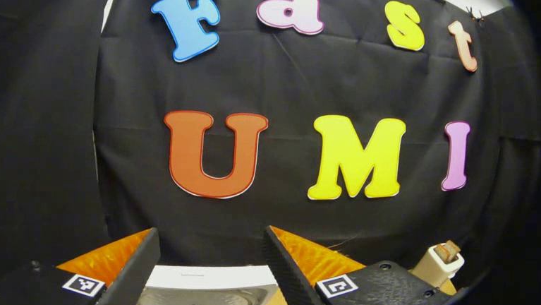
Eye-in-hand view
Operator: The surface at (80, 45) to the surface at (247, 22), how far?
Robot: roughly 553 mm
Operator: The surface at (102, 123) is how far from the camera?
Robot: roughly 567 mm
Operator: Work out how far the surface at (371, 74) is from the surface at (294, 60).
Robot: roughly 251 mm
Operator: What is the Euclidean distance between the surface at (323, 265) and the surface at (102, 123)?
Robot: roughly 747 mm
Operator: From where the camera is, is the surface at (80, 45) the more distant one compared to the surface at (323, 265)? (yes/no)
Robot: yes
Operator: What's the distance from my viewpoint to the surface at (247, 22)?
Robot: roughly 600 mm
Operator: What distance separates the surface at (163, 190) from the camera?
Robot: roughly 619 mm
